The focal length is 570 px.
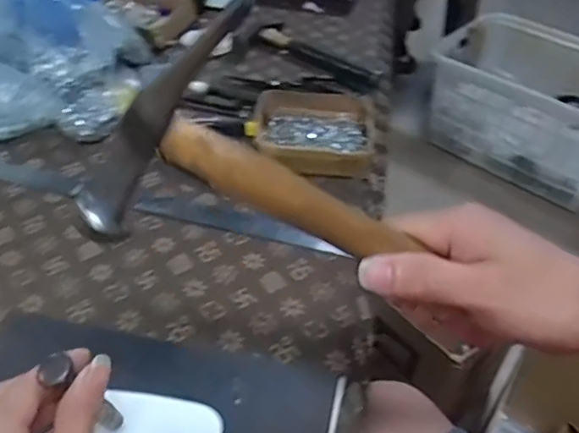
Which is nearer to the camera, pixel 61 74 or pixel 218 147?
pixel 218 147

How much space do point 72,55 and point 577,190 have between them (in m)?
1.460

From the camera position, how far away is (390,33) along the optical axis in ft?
3.211

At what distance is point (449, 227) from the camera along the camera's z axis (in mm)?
299

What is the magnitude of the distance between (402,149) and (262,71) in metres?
1.107

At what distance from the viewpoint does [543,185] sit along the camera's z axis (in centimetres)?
172.3

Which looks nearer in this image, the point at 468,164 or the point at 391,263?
the point at 391,263

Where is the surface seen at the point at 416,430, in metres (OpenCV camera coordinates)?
(0.128, 0.216, 0.570)

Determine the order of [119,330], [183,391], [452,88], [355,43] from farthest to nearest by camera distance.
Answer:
1. [452,88]
2. [355,43]
3. [119,330]
4. [183,391]

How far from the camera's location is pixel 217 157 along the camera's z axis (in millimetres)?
265

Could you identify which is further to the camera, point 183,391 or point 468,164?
point 468,164

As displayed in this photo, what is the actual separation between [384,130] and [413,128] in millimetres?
1235

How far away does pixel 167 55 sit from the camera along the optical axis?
859 mm

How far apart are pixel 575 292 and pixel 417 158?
1639mm

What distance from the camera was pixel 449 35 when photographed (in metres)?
2.026

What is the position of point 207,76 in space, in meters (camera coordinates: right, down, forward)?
(-0.113, -0.193, 0.782)

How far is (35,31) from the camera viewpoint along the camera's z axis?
741mm

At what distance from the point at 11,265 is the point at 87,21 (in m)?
0.352

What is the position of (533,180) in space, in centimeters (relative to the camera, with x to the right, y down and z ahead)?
(74.5, -11.0, 173.2)

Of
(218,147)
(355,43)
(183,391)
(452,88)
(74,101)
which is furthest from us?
(452,88)

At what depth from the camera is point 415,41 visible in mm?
2167

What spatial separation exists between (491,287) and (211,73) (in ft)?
1.996

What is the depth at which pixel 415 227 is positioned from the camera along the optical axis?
0.304 meters
